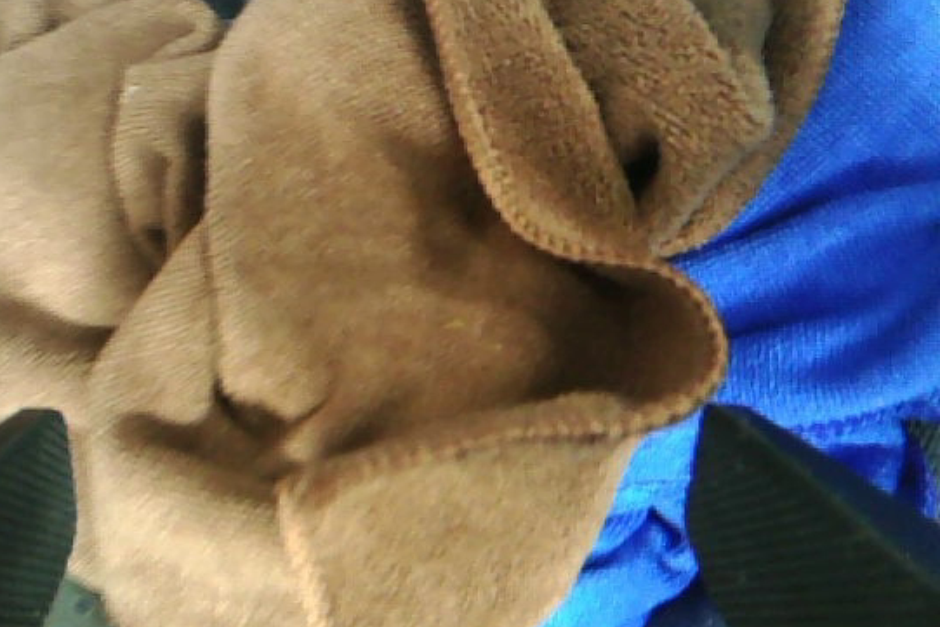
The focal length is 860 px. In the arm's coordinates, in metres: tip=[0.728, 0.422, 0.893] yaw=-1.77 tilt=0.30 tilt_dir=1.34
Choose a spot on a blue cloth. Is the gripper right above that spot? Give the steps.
Blue cloth: pixel (836, 245)
Spot straight below the gripper: (447, 333)
Gap right in the picture ≈ 0.067 m
Gap up in the picture ≈ 0.019 m
Picture right, in the arm's axes = (cos(yaw), sin(yaw)) = (cos(-1.77), sin(-1.77)) = (-0.198, -0.980)
Picture up, in the arm's axes = (-sin(yaw), cos(yaw)) = (0.980, -0.198)
Move = gap right × picture right + gap up × picture up = 0.067 × (-0.198, -0.980) + 0.019 × (0.980, -0.198) = (0.005, -0.069) m
Target = tip + move = (0.728, 0.422) + (0.005, -0.069) = (0.733, 0.353) m
Length of the move = √(0.005² + (-0.069)²) = 0.069 m
Lined up (within 0.02 m)? 0.069 ≥ 0.02, so no
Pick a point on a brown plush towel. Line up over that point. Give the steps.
Brown plush towel: pixel (350, 282)
Spot straight below the gripper: (447, 333)
Gap right in the picture ≈ -0.020 m
Gap up in the picture ≈ 0.007 m
Picture right, in the arm's axes = (cos(yaw), sin(yaw)) = (cos(-1.77), sin(-1.77)) = (-0.198, -0.980)
Picture up, in the arm's axes = (-sin(yaw), cos(yaw)) = (0.980, -0.198)
Move = gap right × picture right + gap up × picture up = -0.020 × (-0.198, -0.980) + 0.007 × (0.980, -0.198) = (0.011, 0.018) m
Target = tip + move = (0.728, 0.422) + (0.011, 0.018) = (0.739, 0.440) m
Length of the move = √(0.011² + 0.018²) = 0.021 m
Lined up before the move (within 0.02 m)? 0.021 ≥ 0.02, so no
